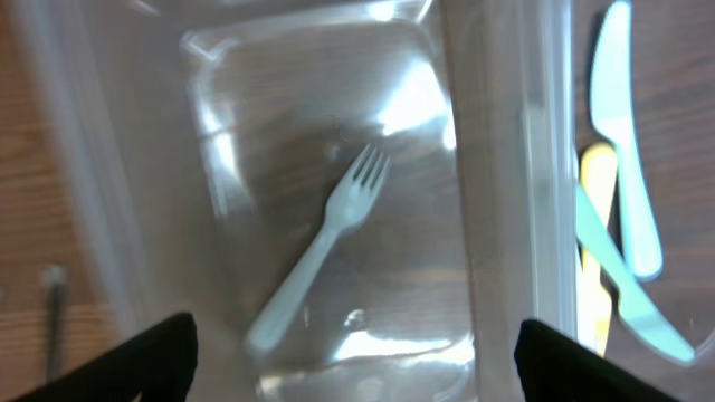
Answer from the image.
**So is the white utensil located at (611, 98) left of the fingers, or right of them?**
right

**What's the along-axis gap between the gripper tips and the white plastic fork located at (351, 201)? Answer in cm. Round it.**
15

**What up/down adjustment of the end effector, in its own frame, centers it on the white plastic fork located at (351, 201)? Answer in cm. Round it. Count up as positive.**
-3

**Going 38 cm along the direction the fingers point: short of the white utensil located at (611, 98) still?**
No

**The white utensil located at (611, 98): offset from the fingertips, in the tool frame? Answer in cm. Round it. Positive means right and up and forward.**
[16, 3, 16]

